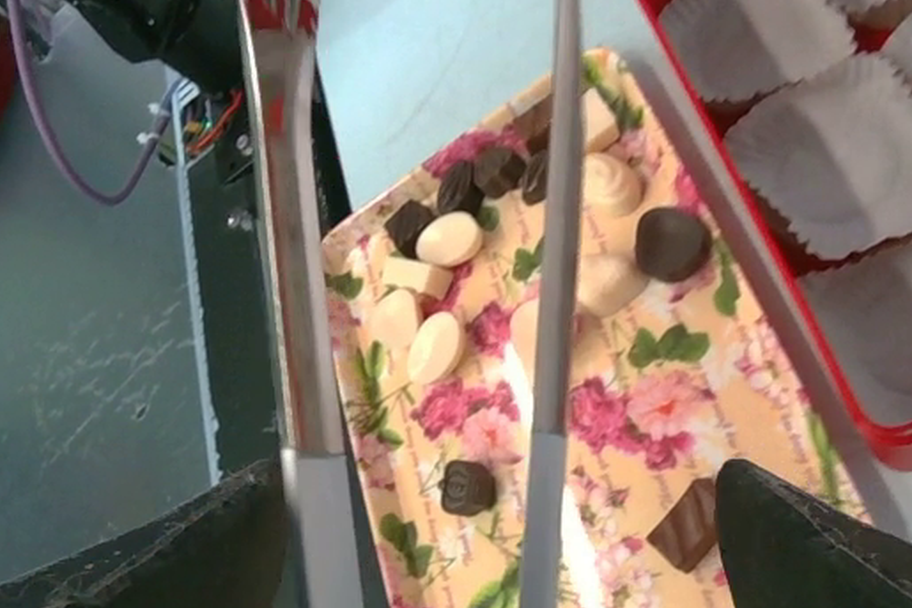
**Along the approach direction, how far is the tray near column 686, row 350 past the fingertips?
[a] 7.2 cm [b] 3.6 cm [c] 1.8 cm [d] 14.6 cm**
[d] 14.6 cm

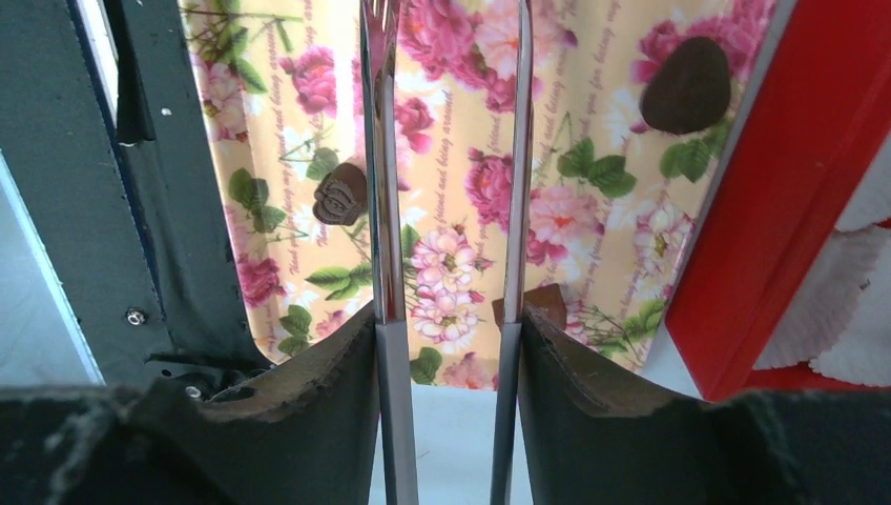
**Along the approach direction, how far is the floral tray near column 623, row 174 past the fingertips?
[a] 7.4 cm [b] 3.5 cm [c] 15.7 cm**
[a] 7.4 cm

